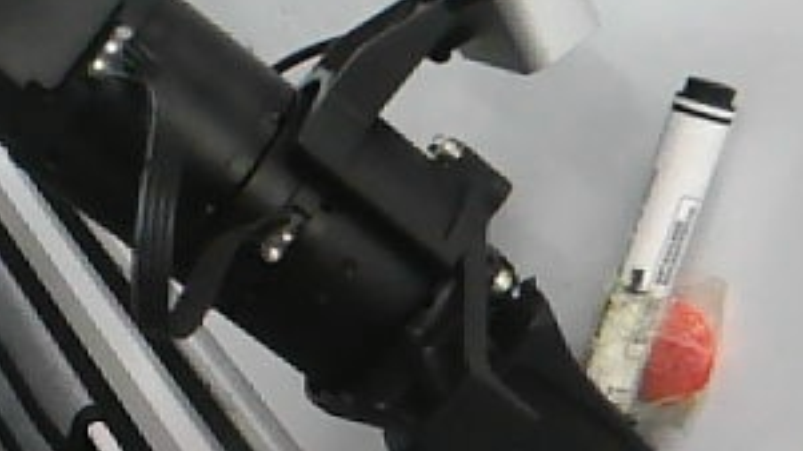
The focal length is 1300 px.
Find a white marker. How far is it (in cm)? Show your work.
Position in the image: (702, 113)
Opposite edges: (605, 400), (712, 83)
Size in the image = sqrt((712 - 605)^2 + (400 - 83)^2) = 335 px
Actual size: about 8.6 cm
Depth = focal length * actual size / size in the image = 1300 * 8.6 / 335 = 33.4 cm
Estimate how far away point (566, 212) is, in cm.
38.2
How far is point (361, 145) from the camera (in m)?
0.298
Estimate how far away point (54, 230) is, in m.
0.684
